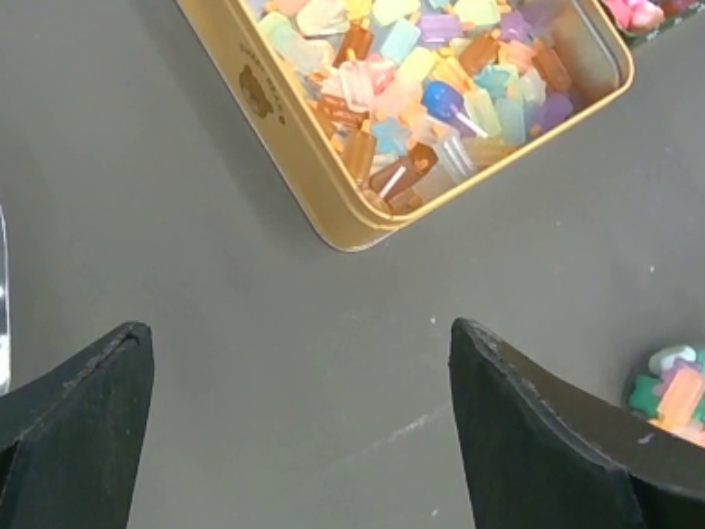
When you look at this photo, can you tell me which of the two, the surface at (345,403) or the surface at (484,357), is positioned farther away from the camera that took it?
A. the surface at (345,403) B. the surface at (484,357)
A
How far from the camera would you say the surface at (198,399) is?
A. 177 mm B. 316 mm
B
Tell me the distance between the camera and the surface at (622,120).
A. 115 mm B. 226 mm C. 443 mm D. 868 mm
C
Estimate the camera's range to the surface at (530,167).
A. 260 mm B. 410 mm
B
